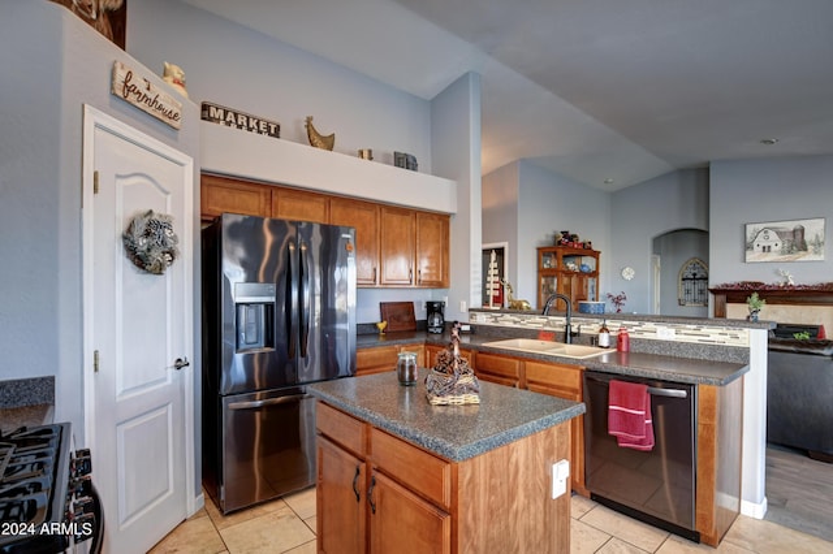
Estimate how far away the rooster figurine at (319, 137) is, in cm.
346.9
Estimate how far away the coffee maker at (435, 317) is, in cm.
421.5
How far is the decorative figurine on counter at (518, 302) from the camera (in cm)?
402.1
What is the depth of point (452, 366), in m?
1.534
